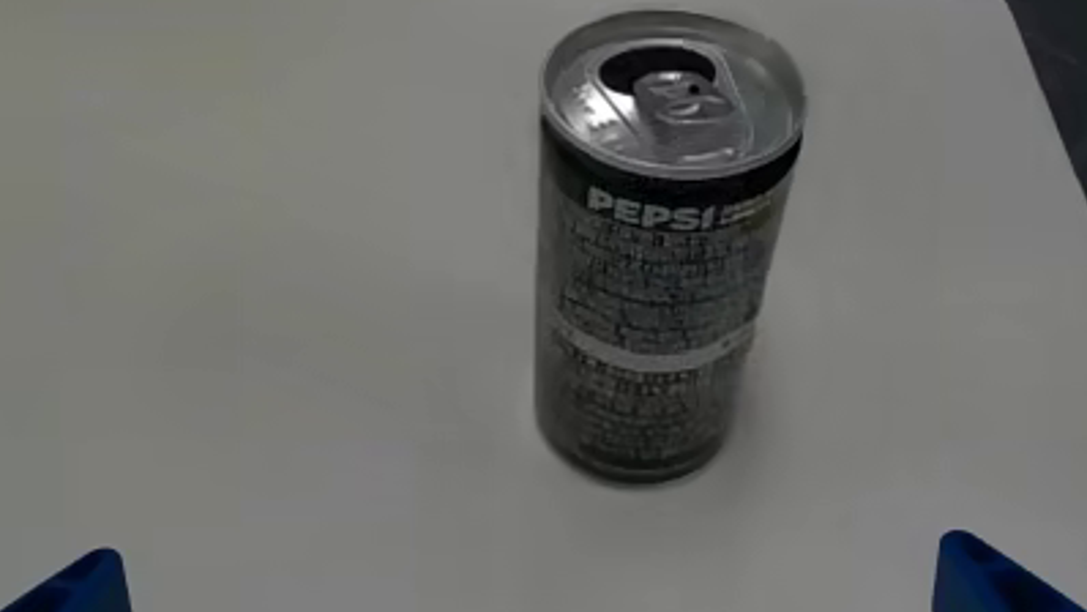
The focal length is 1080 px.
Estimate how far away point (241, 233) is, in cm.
32.6
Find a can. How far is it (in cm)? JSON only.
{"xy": [665, 252], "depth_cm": 20.7}
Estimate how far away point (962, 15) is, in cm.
41.7
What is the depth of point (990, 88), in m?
0.38
